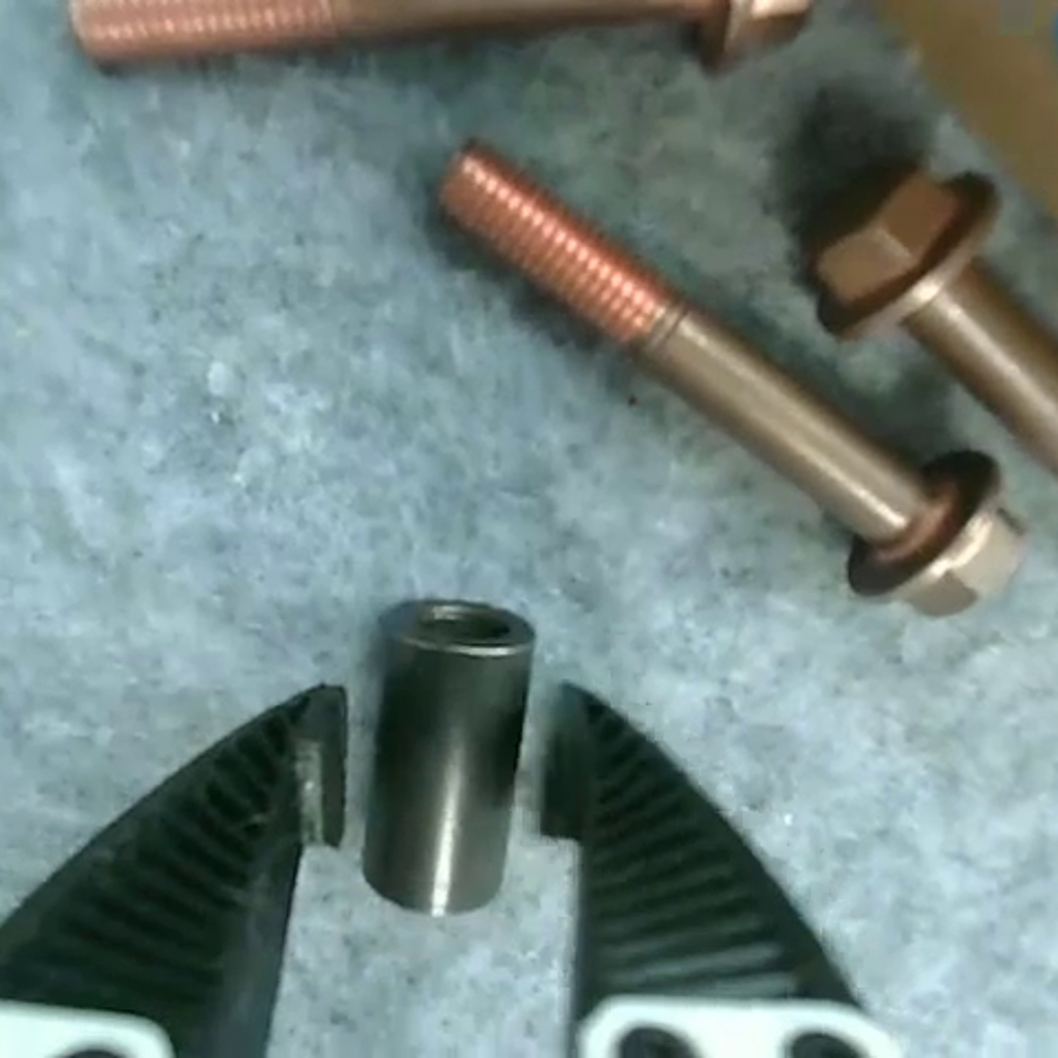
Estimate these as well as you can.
### From this photo, how wide is the sleeve located at (448, 781)? A rough figure will do. Spell it out.
seventeen millimetres

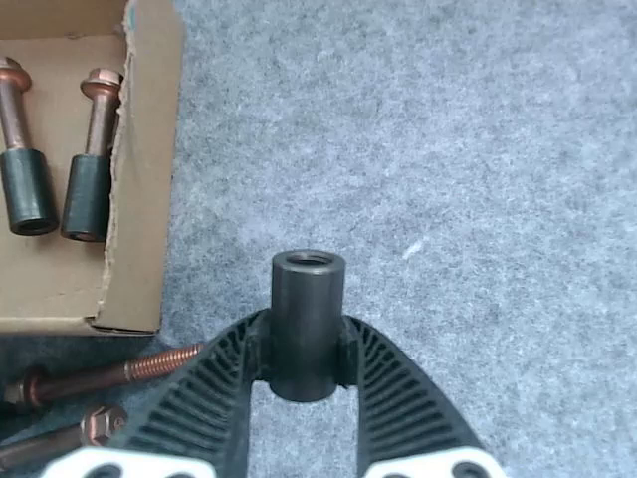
### From this photo, how wide is the black sleeve located at (307, 318)? A rough figure will do. Spell it out.
eighteen millimetres

